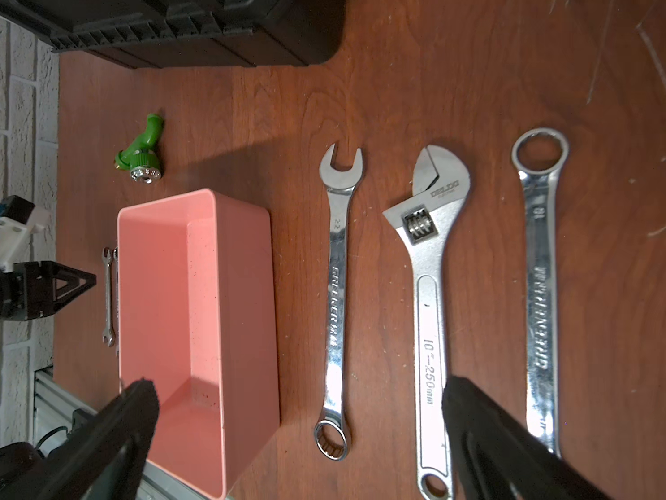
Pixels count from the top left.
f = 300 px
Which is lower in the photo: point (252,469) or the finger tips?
Point (252,469).
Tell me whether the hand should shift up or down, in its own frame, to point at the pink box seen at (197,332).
Down.
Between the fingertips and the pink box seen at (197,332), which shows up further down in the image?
The fingertips.
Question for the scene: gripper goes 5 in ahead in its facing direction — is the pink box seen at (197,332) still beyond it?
Yes.
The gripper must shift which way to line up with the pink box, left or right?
Left.
